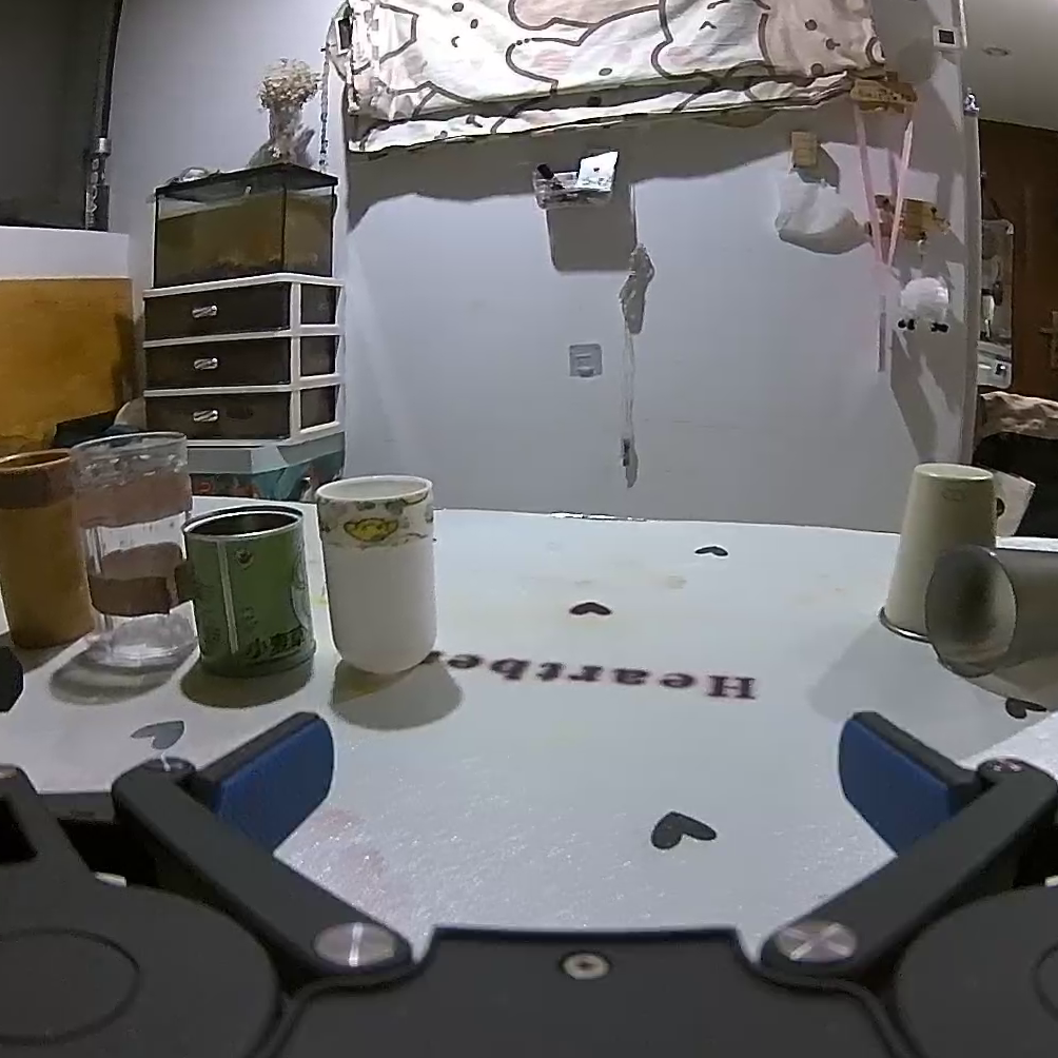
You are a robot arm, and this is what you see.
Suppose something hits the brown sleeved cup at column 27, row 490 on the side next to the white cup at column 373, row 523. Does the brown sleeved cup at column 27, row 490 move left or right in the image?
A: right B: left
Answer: B
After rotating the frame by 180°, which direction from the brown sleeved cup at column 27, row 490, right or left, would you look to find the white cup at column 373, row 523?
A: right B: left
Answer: B
